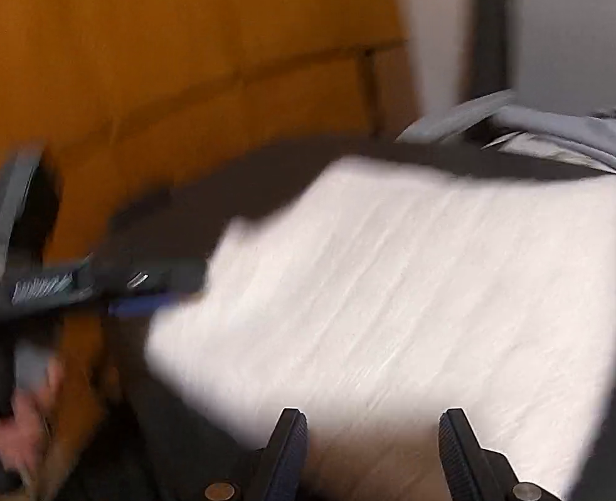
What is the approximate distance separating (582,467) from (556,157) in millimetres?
716

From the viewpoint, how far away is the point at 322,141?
0.84 metres

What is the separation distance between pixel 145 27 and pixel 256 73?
1.257ft

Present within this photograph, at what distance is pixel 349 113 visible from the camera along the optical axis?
1.33 meters

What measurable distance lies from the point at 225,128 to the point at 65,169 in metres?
0.48

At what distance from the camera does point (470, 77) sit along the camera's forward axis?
1.12 meters

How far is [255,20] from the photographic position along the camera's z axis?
1.05m

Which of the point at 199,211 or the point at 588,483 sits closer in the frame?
the point at 588,483

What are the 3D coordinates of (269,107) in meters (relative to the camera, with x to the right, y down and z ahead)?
(-0.132, -0.450, 1.167)

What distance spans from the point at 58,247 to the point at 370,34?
1.24 meters

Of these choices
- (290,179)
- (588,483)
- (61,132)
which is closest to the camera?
(588,483)

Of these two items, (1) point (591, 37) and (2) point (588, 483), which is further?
(1) point (591, 37)

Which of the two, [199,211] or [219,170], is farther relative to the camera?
[219,170]

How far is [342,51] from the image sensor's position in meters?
1.25

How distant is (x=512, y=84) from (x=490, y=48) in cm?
17.4

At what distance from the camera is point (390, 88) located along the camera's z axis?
1.40m

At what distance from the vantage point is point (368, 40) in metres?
1.30

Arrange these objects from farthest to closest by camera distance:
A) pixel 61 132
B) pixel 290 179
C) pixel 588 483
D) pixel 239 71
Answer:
pixel 239 71
pixel 61 132
pixel 290 179
pixel 588 483

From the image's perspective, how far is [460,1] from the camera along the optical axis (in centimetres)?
116.3

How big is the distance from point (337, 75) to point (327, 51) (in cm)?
9.8

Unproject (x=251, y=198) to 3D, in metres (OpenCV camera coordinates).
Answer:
(-0.094, -0.086, 0.636)

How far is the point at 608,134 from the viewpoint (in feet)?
2.00

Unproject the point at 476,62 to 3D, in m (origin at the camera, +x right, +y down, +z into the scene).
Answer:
(0.510, -0.637, 1.080)
